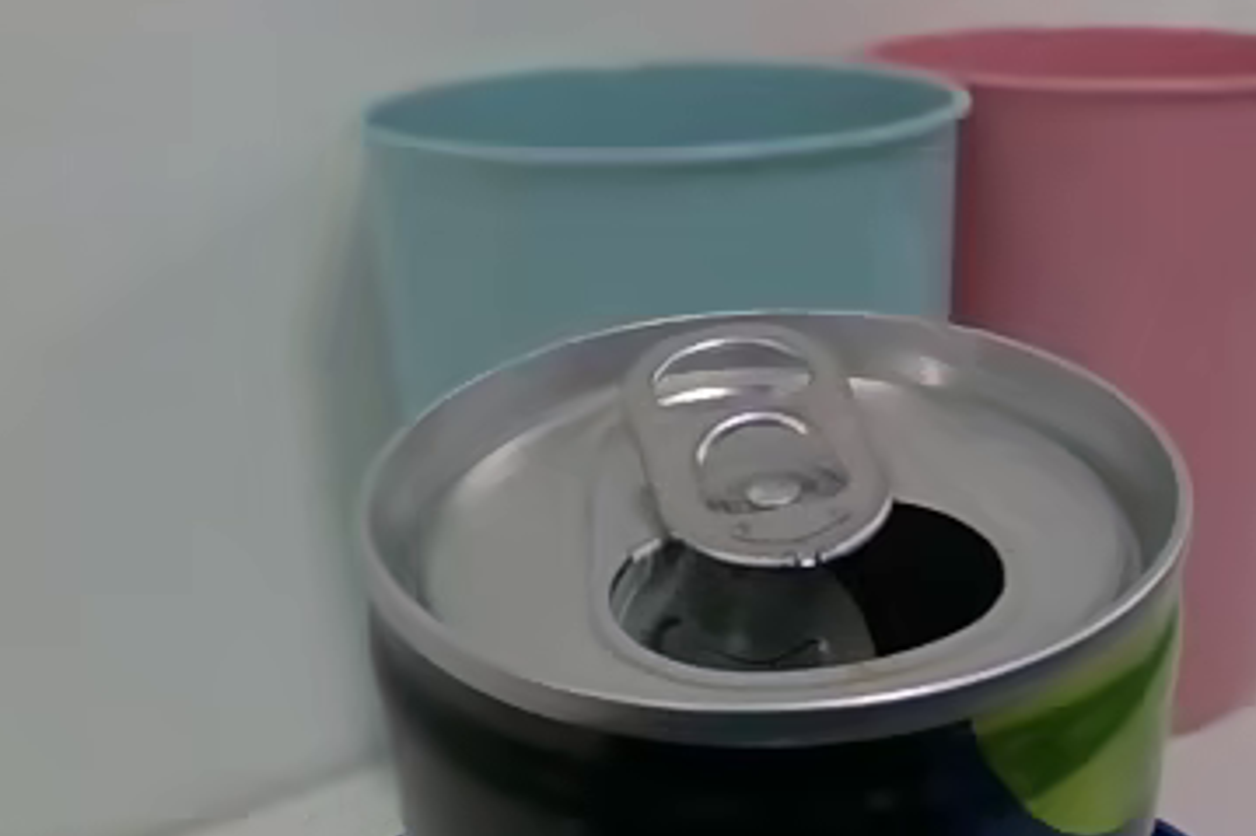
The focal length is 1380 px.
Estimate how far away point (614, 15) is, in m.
0.448
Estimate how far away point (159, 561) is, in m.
0.404
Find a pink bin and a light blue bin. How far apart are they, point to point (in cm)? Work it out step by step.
Pink bin: pixel (1166, 218), depth ≈ 39.6 cm
Light blue bin: pixel (491, 218), depth ≈ 30.8 cm
Offset across the image ≈ 17.5 cm
Depth offset = 39.6 - 30.8 = 8.8 cm
Distance = √(offset across the image² + depth offset²) = √(17.5² + 8.8²) = 19.6 cm
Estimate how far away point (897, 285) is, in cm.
33.6
